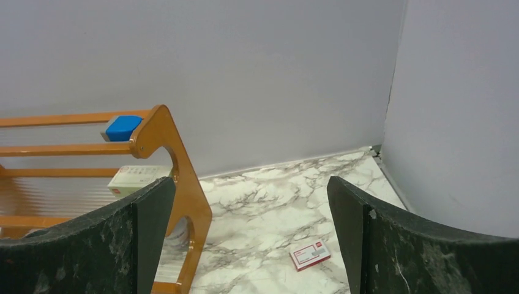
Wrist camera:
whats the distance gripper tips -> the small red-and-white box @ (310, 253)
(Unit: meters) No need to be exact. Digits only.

0.42

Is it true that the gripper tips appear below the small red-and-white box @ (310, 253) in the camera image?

no

